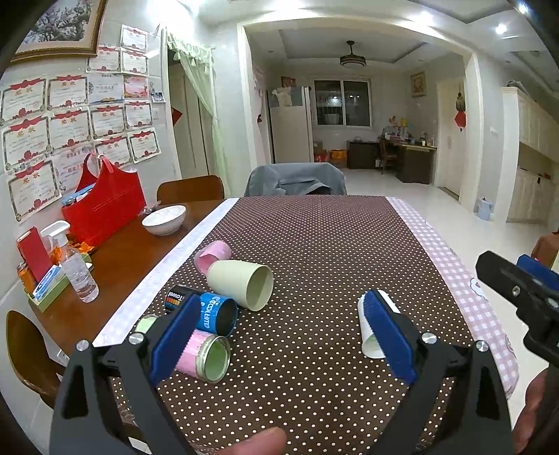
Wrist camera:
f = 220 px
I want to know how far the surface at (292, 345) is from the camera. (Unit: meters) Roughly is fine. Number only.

0.3

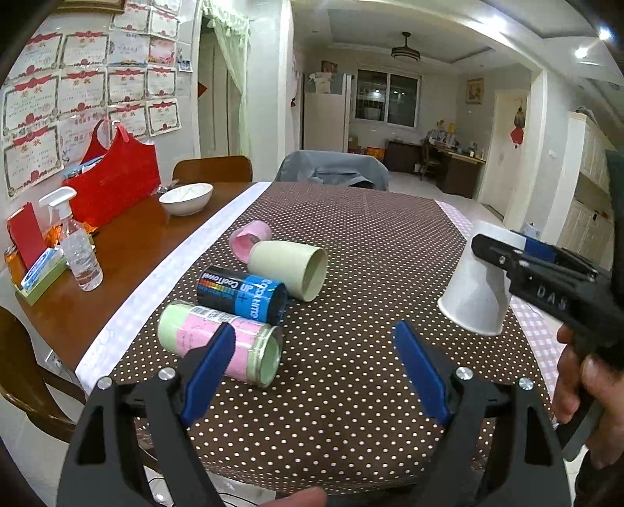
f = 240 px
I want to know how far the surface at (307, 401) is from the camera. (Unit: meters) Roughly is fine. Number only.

0.2

